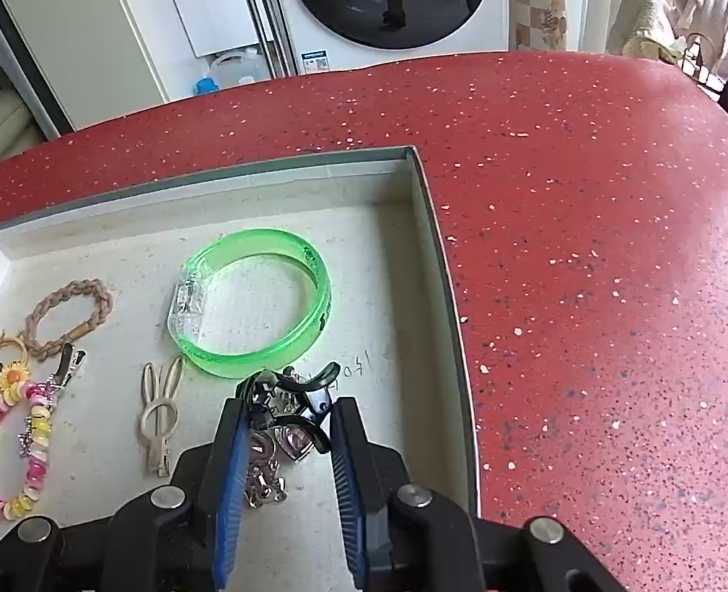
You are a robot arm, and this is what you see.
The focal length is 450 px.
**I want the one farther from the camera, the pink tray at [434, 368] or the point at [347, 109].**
not in the image

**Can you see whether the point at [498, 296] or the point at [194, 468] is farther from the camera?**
the point at [498, 296]

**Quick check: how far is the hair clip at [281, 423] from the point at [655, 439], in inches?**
about 5.9 in

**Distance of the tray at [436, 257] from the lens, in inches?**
about 6.7 in

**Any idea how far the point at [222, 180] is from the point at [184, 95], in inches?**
about 36.2 in

